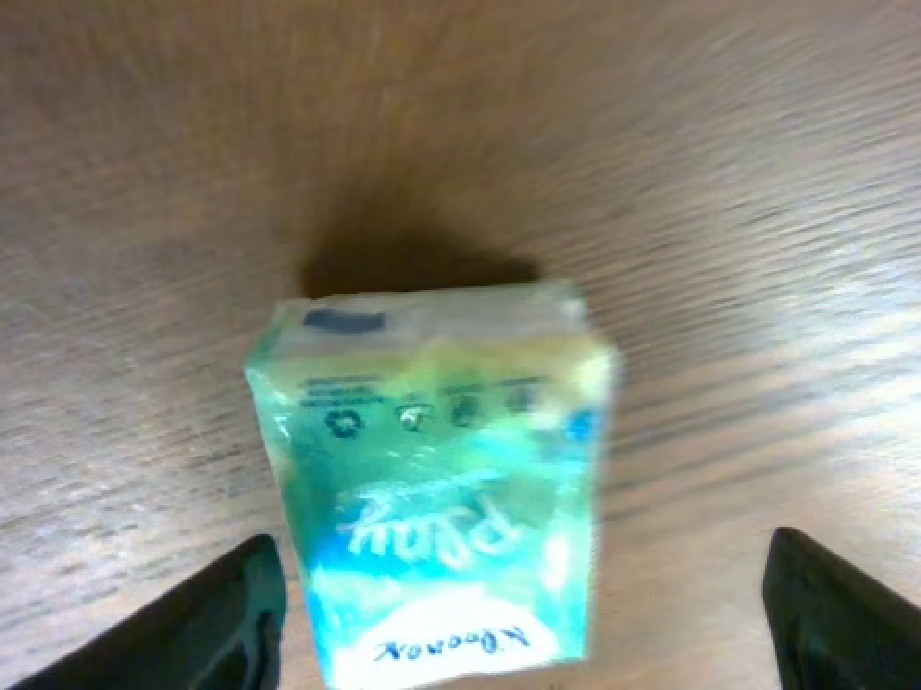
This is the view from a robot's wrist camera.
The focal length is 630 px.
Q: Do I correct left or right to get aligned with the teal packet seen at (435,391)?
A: left
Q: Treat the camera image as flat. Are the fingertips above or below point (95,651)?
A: above
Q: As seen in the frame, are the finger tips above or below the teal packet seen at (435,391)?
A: below
